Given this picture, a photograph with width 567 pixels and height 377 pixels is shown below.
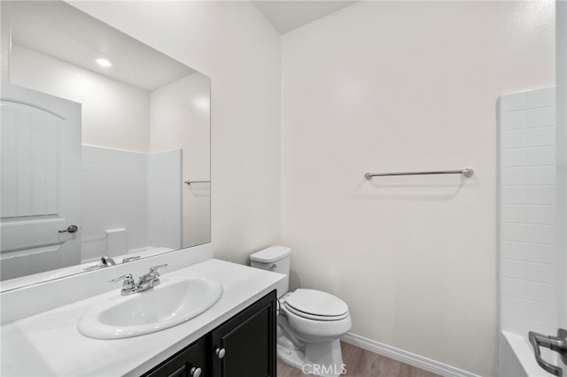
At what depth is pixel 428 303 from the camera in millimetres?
1528

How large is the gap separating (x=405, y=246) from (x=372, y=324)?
0.62 m

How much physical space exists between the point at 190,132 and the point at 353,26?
1.44 meters

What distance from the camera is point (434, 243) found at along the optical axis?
1508mm

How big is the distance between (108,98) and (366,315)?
2001 mm

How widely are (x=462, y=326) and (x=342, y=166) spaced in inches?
48.5

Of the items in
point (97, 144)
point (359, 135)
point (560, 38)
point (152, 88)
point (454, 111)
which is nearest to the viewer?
point (560, 38)

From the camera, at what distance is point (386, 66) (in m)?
1.66

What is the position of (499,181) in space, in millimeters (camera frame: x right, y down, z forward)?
(1188, -37, 1317)

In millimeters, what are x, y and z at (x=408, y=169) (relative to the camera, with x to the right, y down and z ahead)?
(829, -126, 1582)

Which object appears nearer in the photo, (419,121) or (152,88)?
(152,88)

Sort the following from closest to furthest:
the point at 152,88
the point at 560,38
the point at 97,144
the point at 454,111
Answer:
the point at 560,38 < the point at 97,144 < the point at 152,88 < the point at 454,111

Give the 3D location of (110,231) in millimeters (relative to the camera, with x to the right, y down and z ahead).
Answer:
(-741, 184, 1022)

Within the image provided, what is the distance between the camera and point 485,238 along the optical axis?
1368mm

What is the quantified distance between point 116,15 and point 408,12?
5.59ft

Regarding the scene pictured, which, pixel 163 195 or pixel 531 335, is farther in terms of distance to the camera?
pixel 163 195

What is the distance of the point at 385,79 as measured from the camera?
5.44 feet

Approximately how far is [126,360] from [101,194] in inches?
27.3

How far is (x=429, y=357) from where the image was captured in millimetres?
1528

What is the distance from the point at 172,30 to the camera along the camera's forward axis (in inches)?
49.1

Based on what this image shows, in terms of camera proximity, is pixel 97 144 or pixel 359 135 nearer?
pixel 97 144

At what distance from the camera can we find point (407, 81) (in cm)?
159

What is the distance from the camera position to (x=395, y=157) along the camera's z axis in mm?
1624
